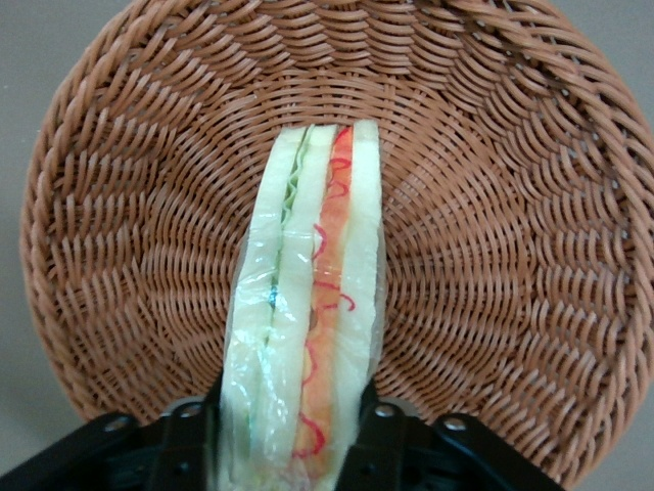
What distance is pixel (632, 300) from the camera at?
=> Along the camera's viewing axis, pixel (632, 300) is 16.3 centimeters out.
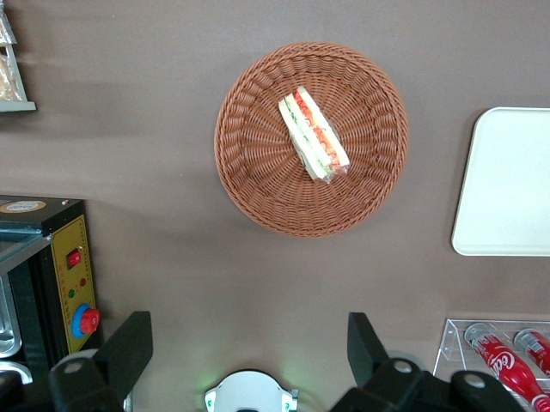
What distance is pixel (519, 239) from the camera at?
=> Along the camera's viewing axis, pixel (519, 239) is 61.9 centimeters out.
